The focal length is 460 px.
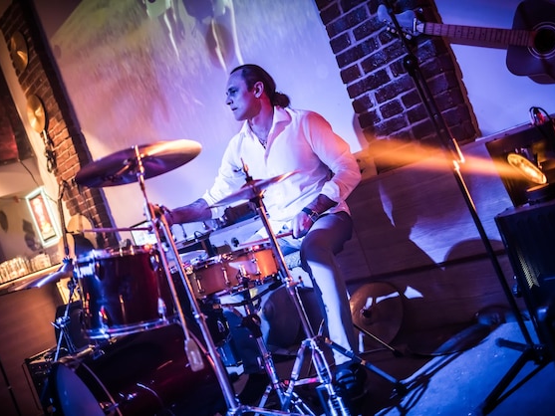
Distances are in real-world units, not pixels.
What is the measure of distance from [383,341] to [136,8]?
347 cm

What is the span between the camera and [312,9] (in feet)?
9.66

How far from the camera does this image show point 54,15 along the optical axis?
4.81m

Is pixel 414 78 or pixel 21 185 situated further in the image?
pixel 21 185

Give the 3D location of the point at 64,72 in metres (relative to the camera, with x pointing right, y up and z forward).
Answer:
(-2.32, 1.48, 4.97)

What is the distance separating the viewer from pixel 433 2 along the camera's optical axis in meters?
2.53

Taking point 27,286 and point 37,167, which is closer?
point 27,286

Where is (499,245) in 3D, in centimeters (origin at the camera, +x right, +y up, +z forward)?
(115, -19, 241)

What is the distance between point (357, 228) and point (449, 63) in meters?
1.06

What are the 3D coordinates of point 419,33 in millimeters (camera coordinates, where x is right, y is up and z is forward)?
(732, 899, 2378)

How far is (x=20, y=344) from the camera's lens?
429 centimetres

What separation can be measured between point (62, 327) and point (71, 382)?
133 cm

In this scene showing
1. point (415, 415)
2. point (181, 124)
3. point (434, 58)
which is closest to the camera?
point (415, 415)

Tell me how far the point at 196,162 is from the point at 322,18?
5.50 feet

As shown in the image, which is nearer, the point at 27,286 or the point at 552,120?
the point at 552,120

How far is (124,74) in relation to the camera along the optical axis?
4324 millimetres

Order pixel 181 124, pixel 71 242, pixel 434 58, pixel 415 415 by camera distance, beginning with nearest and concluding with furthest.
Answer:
pixel 415 415, pixel 434 58, pixel 181 124, pixel 71 242

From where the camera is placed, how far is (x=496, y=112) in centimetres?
250

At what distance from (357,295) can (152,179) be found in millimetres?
2431

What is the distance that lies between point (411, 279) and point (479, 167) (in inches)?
29.5

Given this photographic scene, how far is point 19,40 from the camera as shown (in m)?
5.15

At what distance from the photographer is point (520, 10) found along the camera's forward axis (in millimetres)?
2245

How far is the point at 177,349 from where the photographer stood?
2148 mm
